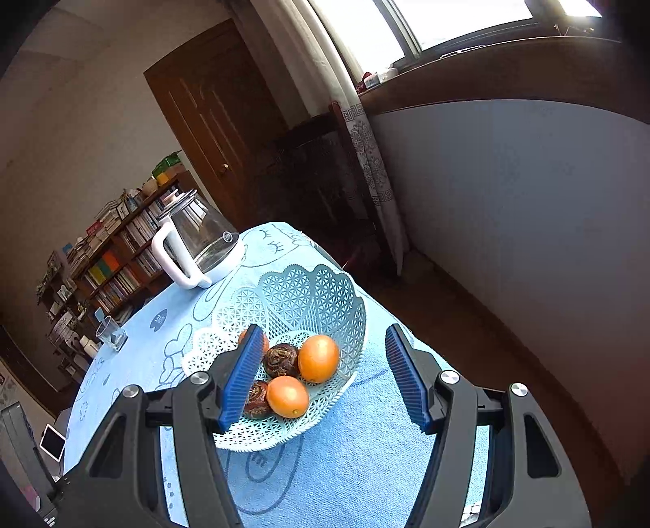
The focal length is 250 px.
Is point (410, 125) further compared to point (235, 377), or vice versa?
point (410, 125)

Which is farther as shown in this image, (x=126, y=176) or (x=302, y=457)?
(x=126, y=176)

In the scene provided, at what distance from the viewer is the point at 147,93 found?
1.24 metres

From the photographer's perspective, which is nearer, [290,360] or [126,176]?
[290,360]

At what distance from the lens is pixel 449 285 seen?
40.13 inches

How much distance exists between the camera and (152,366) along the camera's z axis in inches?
13.58

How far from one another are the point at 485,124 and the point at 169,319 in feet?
2.66

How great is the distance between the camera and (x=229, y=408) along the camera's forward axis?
6.8cm

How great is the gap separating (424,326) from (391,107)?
2.854 ft

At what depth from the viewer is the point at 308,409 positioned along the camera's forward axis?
193 millimetres

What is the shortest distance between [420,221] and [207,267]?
86.9 centimetres

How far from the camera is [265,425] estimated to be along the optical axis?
0.632ft

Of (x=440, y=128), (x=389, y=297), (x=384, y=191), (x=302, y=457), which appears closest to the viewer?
(x=302, y=457)

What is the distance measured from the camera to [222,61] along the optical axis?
127.8 cm

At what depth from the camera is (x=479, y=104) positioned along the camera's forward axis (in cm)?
37.3

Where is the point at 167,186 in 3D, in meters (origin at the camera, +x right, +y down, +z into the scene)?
(-1.091, -0.564, 1.455)

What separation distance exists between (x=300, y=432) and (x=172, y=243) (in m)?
0.42

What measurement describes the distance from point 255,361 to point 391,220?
110.7cm

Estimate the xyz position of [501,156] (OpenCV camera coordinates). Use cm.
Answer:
(39.8, -24.3, 41.0)

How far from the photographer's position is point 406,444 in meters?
0.14

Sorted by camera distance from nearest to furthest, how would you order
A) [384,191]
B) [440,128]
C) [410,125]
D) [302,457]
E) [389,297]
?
[302,457] → [440,128] → [410,125] → [384,191] → [389,297]

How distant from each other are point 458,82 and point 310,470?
0.69 meters

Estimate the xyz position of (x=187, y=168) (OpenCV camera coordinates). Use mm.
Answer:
(-1041, -754, 1618)
